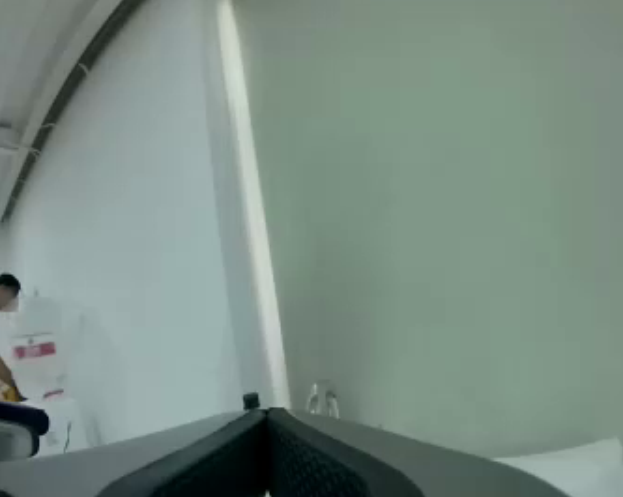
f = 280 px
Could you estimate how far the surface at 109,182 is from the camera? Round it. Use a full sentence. The camera is separated from the surface at 109,182 by 96 centimeters.
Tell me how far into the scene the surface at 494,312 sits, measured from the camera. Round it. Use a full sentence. From the lens, the surface at 494,312 is about 49 centimeters away.
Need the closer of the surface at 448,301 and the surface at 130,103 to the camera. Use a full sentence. In the depth comparison of the surface at 448,301 and the surface at 130,103, the closer one is the surface at 448,301.
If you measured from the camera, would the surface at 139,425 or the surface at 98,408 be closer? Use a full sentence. Between the surface at 139,425 and the surface at 98,408, the one closer to the camera is the surface at 139,425.
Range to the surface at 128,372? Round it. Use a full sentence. The distance between the lens and the surface at 128,372 is 85 centimeters.
